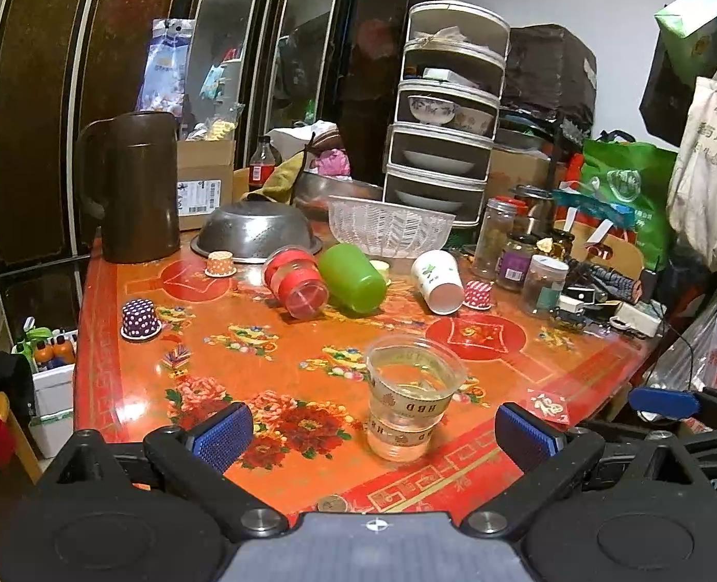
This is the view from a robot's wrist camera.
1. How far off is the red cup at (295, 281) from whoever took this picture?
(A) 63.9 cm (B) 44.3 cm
B
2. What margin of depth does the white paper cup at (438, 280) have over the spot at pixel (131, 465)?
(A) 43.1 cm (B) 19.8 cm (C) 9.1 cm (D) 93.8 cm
A
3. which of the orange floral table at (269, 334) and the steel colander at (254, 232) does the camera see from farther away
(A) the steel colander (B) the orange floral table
A
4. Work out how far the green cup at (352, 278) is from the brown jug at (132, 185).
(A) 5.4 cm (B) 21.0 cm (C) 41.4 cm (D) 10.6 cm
C
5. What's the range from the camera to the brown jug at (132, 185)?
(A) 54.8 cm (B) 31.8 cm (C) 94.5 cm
A
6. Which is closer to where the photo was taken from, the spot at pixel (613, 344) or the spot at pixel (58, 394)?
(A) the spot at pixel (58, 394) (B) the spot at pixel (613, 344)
B
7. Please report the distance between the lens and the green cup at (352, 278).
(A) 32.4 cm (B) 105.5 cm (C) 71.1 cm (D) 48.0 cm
D
